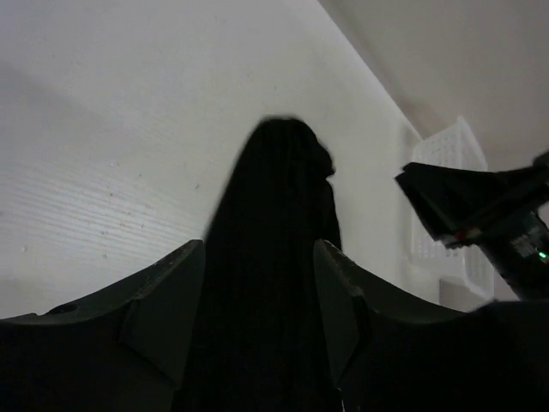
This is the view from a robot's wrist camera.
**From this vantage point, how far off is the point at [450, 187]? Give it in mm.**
Approximately 318 mm

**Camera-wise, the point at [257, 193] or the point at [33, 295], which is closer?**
The point at [33, 295]

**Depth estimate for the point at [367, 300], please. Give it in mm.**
Approximately 77 mm

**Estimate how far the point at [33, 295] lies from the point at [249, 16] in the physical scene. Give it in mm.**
Approximately 348 mm

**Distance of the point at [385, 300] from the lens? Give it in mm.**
Approximately 77 mm

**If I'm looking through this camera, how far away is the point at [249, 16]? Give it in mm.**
Approximately 380 mm

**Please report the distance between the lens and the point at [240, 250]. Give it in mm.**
Approximately 330 mm

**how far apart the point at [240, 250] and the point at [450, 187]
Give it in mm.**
Approximately 211 mm

